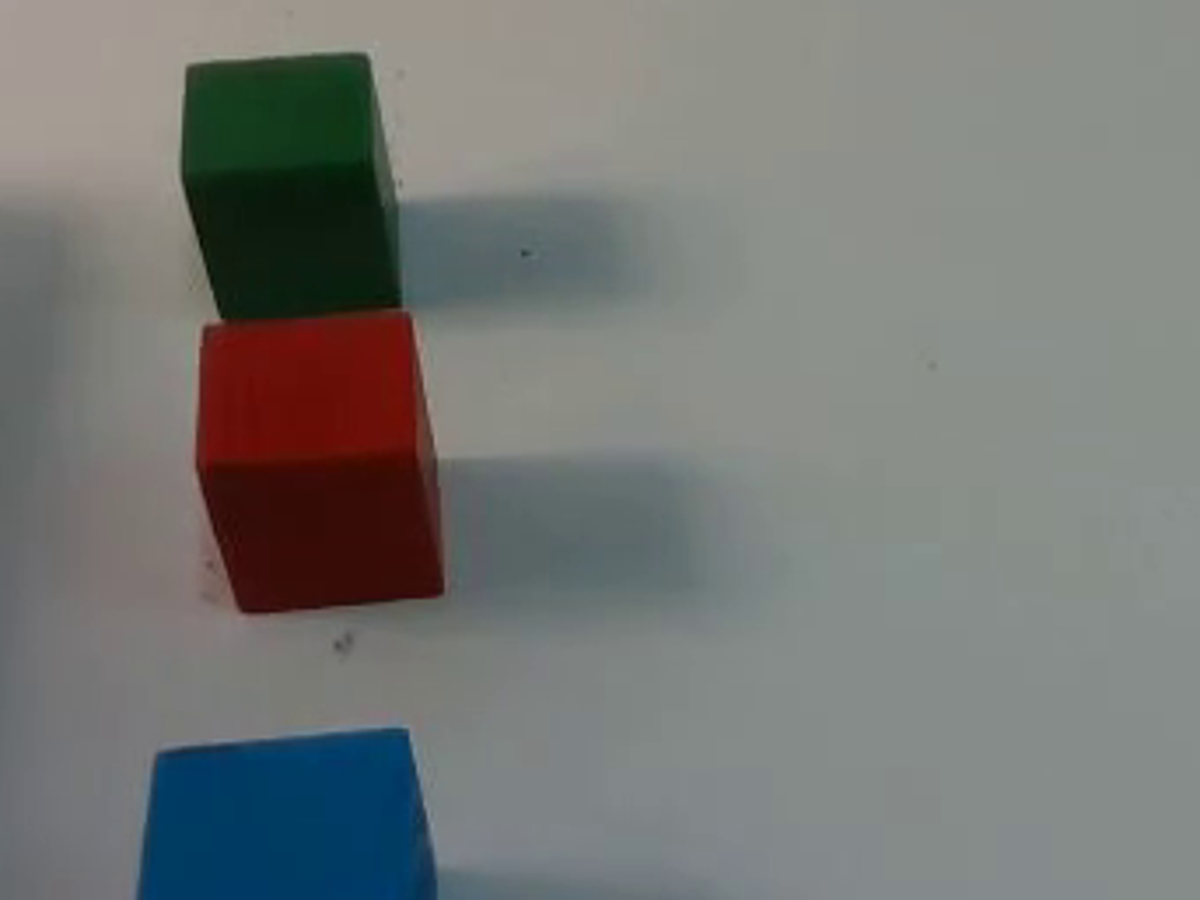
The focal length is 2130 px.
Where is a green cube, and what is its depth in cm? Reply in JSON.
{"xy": [288, 180], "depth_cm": 55.0}
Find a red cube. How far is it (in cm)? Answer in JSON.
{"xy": [323, 453], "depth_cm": 48.3}
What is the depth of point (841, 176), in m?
0.637
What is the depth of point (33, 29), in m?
0.679
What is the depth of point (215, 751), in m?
0.425
